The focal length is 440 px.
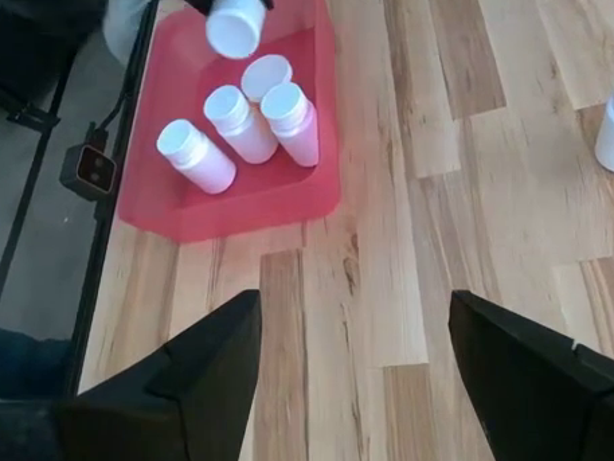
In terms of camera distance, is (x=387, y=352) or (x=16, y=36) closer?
(x=387, y=352)

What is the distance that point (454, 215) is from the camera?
32.6 centimetres

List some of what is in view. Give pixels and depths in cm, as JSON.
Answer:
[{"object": "red basket", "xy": [165, 191], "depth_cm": 44.6}]

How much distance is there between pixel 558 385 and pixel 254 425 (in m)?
0.29

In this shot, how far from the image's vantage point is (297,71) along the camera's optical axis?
0.46 m

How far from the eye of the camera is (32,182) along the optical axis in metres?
2.09

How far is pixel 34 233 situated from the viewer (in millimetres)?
1926

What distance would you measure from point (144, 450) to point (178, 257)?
1.255 ft

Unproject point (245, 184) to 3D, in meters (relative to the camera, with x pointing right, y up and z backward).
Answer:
(-0.059, 0.044, -0.419)

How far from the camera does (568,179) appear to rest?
30.2cm

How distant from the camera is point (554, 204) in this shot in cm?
29.9

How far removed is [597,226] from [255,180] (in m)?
0.28

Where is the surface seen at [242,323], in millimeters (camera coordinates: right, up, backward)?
(-13, -18, -86)

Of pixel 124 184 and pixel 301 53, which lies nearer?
pixel 124 184

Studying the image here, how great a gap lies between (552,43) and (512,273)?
0.20m

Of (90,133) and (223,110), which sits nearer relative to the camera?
(223,110)

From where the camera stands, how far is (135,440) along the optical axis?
0.157 feet

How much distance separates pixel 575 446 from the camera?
0.06m
